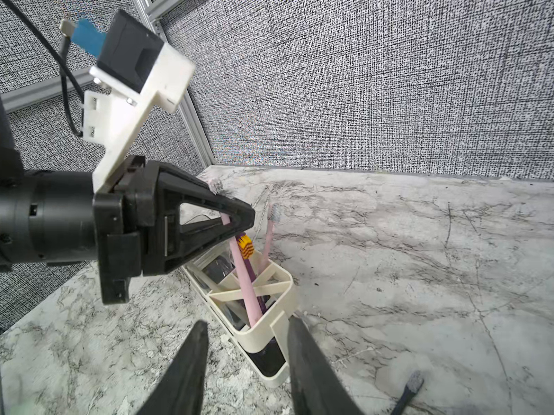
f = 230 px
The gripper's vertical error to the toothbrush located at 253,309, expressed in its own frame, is 9 cm down.
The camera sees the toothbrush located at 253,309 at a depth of 22 cm.
